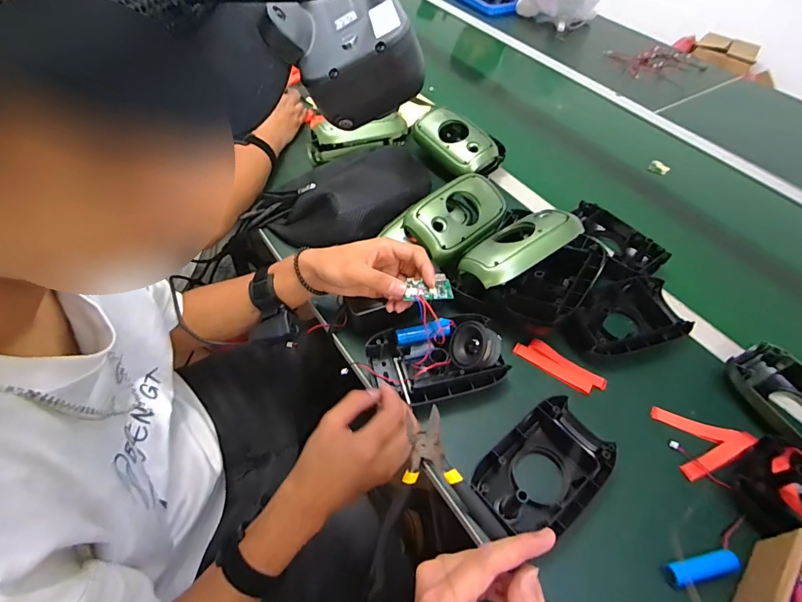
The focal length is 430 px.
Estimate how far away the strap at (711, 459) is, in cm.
48.7
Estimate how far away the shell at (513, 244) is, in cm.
55.4
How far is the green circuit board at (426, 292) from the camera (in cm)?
46.8
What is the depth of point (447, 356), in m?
0.476
